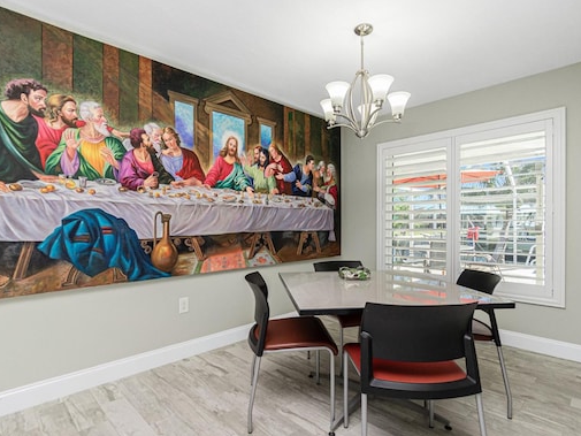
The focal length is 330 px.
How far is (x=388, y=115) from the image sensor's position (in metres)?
4.10

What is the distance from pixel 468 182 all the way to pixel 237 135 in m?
2.41

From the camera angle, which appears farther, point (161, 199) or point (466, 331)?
point (161, 199)

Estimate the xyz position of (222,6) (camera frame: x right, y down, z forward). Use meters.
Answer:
(-0.44, -1.35, 2.11)

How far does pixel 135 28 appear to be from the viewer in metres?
2.33

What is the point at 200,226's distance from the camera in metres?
2.92

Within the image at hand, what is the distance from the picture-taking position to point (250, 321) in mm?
3342

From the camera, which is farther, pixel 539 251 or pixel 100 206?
pixel 539 251

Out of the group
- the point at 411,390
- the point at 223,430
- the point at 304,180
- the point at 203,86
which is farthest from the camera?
the point at 304,180

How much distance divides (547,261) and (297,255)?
7.82ft

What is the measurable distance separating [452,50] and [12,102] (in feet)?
10.3

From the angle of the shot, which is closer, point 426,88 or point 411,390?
point 411,390

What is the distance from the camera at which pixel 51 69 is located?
2.16 metres

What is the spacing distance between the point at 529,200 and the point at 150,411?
3551mm

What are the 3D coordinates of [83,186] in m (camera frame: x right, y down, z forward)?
(-1.46, -0.22, 2.26)

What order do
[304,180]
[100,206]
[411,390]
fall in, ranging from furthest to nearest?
[304,180]
[100,206]
[411,390]

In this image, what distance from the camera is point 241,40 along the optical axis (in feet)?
8.17

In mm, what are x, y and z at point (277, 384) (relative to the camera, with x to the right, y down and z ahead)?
(-96, 1231, 2372)

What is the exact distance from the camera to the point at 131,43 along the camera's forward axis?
98.6 inches

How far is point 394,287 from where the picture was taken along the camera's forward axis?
7.29 ft

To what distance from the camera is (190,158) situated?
286 cm

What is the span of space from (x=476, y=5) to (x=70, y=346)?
3.51m

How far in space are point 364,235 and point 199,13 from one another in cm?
305
